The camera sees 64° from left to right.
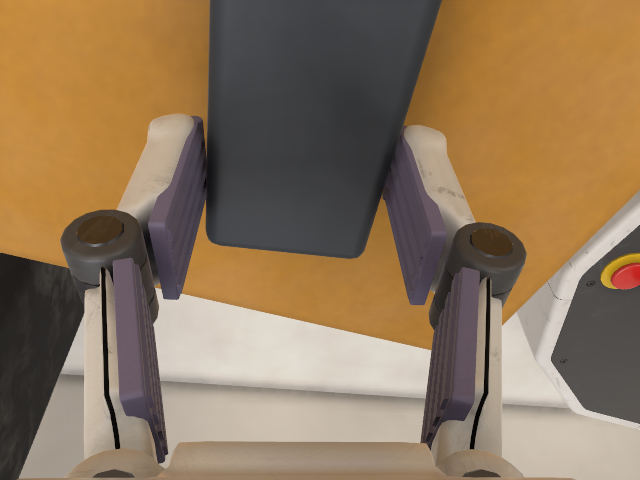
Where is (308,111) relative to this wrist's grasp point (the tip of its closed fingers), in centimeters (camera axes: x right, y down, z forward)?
(0.3, -1.7, -1.2)

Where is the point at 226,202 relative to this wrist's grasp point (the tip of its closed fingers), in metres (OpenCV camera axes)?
(-0.020, 0.004, 0.007)

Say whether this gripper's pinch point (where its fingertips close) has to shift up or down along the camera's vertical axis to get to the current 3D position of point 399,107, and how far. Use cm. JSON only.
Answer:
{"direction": "up", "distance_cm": 1.8}

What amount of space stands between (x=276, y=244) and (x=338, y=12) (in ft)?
0.228

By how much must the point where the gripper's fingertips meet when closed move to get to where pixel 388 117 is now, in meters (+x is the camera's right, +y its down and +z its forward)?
(0.023, -0.016, -0.010)

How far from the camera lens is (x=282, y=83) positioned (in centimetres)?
11.9

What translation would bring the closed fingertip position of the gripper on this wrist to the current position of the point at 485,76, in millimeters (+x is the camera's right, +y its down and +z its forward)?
(61, -40, 36)

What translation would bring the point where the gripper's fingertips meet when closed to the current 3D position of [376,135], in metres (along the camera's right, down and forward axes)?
(0.020, -0.012, -0.007)

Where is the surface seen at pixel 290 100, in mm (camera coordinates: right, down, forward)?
(-7, -33, 122)

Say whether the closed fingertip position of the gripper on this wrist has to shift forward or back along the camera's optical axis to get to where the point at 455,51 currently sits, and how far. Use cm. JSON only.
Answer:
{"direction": "forward", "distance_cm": 3.0}

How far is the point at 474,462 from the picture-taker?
0.231 ft

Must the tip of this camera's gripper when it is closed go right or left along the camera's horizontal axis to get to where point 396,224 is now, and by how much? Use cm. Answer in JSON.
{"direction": "right", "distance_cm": 2.6}

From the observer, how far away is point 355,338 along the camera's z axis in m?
0.965

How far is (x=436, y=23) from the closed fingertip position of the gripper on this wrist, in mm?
71

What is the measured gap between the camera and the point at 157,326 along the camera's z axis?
92.4 cm

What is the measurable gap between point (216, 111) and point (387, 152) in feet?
0.146

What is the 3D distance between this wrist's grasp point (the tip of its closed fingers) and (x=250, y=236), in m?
0.026

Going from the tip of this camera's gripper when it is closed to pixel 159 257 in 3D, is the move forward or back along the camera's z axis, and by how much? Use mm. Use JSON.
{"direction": "back", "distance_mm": 26}

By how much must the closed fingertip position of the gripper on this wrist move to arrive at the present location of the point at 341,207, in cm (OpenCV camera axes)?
(1.2, 0.5, 0.9)
